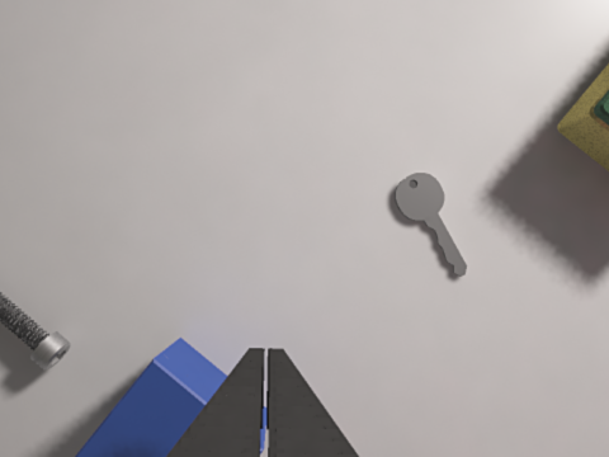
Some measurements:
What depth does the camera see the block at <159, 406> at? 177 mm
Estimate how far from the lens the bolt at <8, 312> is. 214 mm
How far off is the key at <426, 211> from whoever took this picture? 235 mm
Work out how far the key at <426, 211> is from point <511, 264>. 46 mm
